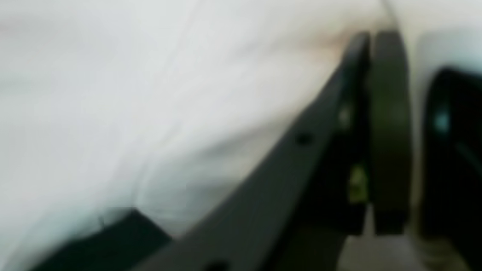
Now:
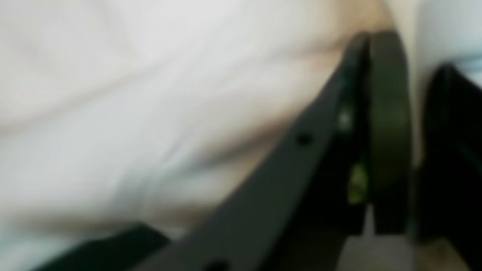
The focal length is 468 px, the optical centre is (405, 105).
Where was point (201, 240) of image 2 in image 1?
on the gripper
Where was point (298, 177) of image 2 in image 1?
on the gripper
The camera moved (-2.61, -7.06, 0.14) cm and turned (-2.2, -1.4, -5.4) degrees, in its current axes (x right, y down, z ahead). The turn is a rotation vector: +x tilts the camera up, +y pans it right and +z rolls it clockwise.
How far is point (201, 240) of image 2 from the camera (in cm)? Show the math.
Same point in image 1: it moves with the camera, so can't triangulate
Depth by eye ≈ 6.3 cm
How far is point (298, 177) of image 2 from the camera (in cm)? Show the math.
Same point in image 1: it moves with the camera, so can't triangulate
Depth by eye ≈ 7.5 cm
